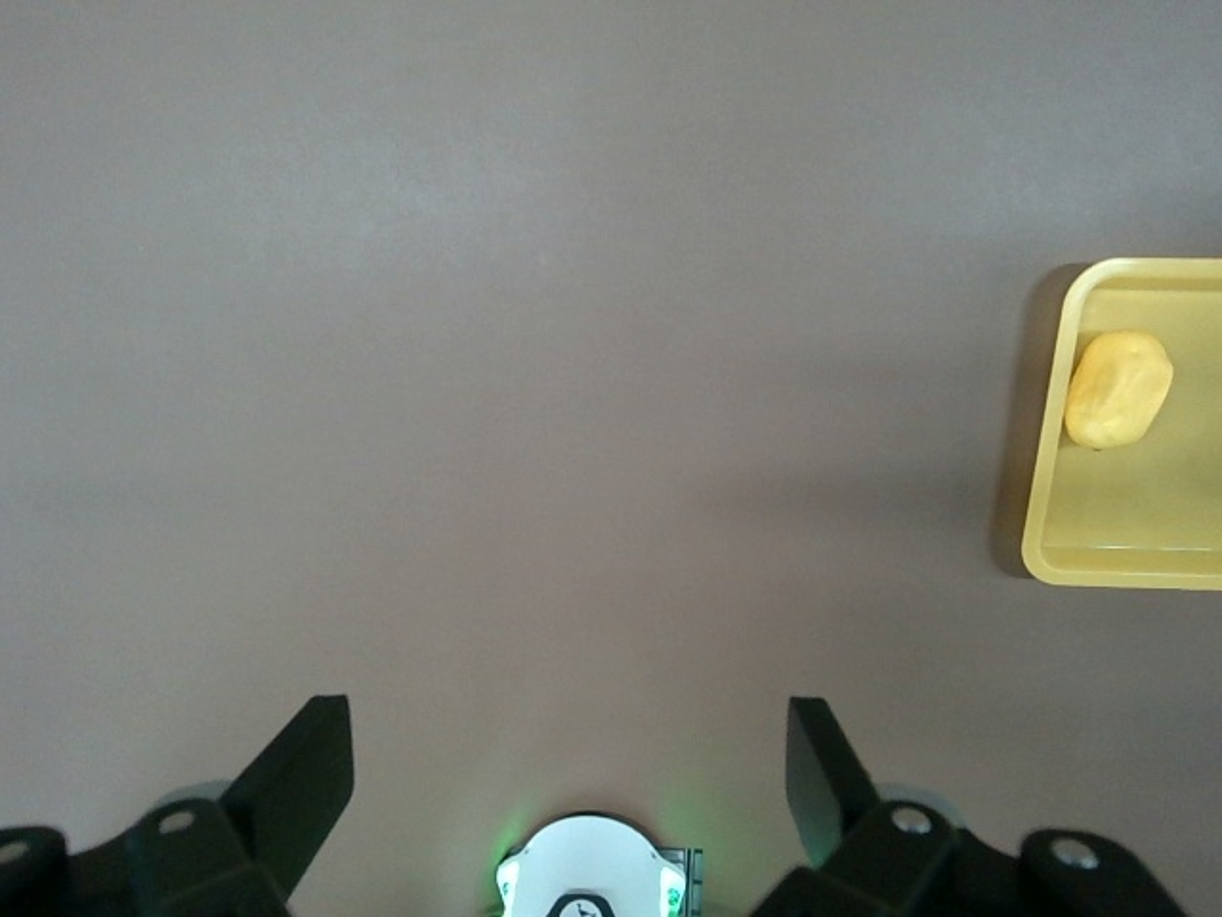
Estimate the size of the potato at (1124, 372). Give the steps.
Actual size ~ 8.8 cm
Edges: (1099, 447), (1138, 331)
Size in pixels = sqrt((1138 - 1099)**2 + (447 - 331)**2) = 122 px
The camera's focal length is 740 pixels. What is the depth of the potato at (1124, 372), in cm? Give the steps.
Distance from the camera = focal length * actual size / size in pixels = 740 * 8.8 / 122 = 53.4 cm
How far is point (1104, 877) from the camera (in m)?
0.091
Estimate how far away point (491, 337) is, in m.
0.584
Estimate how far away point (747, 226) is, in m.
0.552
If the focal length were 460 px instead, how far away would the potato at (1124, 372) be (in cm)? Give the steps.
Distance from the camera = focal length * actual size / size in pixels = 460 * 8.8 / 122 = 33.2 cm
